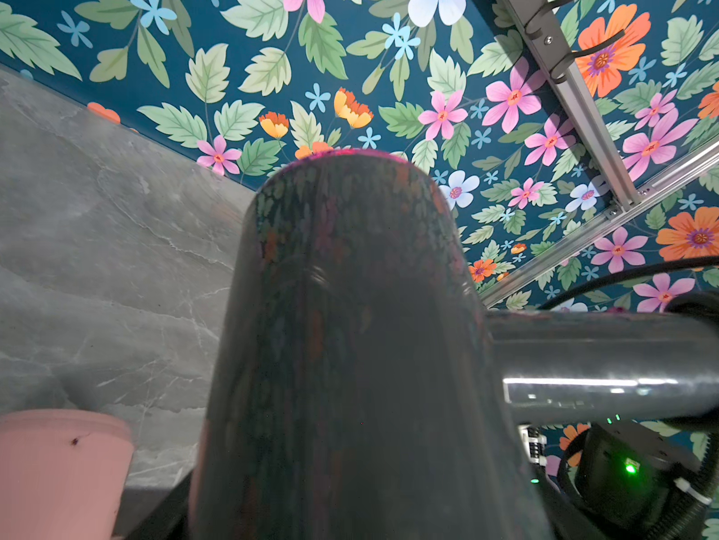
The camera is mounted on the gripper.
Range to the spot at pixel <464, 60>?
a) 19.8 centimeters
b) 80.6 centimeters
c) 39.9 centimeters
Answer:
c
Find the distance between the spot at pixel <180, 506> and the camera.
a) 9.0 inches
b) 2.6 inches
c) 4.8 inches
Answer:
b
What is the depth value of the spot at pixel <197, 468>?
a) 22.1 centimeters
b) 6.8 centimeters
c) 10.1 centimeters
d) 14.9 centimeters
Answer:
b
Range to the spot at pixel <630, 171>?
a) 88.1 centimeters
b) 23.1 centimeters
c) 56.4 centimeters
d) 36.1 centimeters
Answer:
c
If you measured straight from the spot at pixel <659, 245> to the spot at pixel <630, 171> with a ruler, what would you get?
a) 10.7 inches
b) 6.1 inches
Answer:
b
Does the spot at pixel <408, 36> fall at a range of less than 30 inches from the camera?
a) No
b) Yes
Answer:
b
